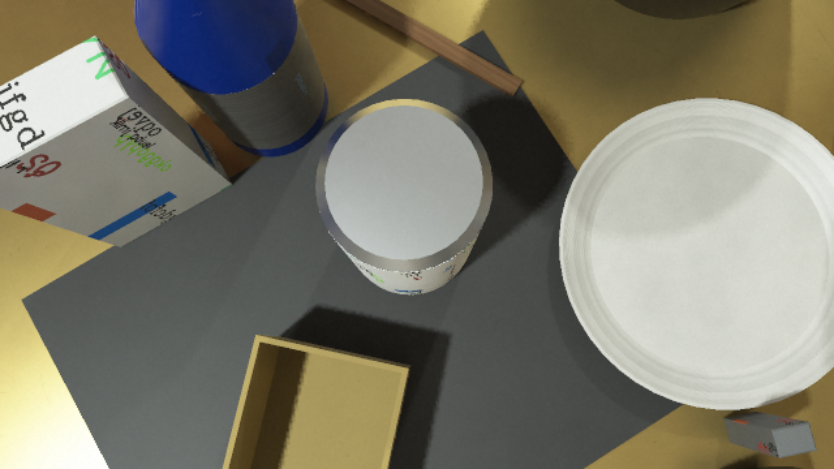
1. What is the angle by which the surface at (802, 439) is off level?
0 degrees.
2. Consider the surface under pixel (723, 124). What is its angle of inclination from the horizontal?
27 degrees.
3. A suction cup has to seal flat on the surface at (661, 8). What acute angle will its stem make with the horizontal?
15 degrees.
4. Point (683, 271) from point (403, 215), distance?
19 centimetres.
